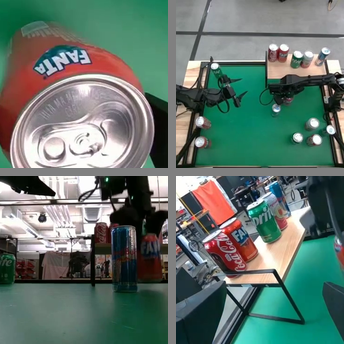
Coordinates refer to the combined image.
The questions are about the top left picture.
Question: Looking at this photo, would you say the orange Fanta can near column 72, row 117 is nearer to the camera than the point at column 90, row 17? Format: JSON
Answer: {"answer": true}

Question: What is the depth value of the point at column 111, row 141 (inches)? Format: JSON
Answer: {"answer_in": 3.5}

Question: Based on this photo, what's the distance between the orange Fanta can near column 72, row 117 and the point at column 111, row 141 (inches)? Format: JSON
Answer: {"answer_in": 0.7}

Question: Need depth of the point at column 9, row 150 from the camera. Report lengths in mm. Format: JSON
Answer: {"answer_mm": 78}

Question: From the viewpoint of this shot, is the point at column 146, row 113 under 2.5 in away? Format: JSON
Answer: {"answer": false}

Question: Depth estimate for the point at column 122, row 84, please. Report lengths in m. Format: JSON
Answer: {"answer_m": 0.080}

